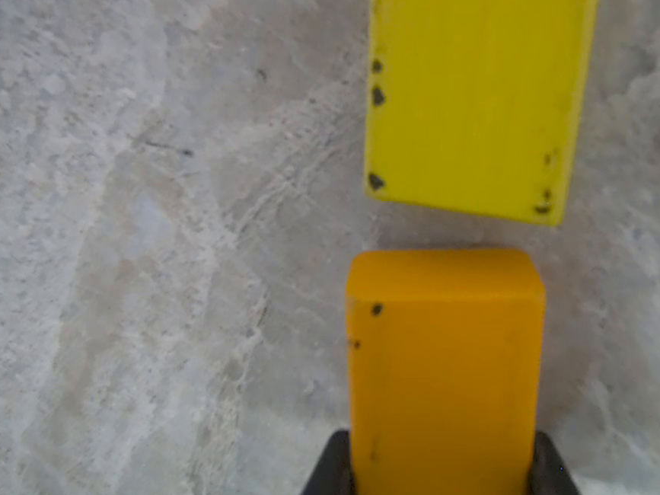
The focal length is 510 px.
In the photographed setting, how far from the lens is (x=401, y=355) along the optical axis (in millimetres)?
76

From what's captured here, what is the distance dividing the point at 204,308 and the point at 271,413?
25mm

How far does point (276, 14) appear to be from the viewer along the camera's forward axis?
0.278ft

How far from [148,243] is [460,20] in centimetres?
7.7

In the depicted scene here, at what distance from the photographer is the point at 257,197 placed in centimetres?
10.0

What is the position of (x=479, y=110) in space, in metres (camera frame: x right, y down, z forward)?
(0.020, -0.017, 0.065)

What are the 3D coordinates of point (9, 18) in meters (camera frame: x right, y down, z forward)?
(-0.057, -0.040, 0.105)

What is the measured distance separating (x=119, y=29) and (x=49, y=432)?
3.70 inches

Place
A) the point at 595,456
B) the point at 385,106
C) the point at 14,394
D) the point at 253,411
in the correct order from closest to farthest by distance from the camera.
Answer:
the point at 385,106, the point at 595,456, the point at 253,411, the point at 14,394

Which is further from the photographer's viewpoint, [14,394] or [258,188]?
[14,394]

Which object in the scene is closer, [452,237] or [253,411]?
[452,237]

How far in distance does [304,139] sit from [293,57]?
0.013m

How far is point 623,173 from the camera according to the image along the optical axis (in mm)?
73

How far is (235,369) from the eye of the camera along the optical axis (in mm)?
118

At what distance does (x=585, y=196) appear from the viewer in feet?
0.252

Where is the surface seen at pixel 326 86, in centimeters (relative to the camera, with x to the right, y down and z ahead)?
(0.0, -2.6, 8.7)

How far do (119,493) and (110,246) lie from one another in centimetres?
6.2

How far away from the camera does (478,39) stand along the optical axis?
0.200ft

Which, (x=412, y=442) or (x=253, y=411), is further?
(x=253, y=411)

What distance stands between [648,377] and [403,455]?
1.77 inches

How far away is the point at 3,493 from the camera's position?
0.532 feet

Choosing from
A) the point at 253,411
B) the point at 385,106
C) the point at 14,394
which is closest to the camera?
the point at 385,106

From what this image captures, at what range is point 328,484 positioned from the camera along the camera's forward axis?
8.6 centimetres
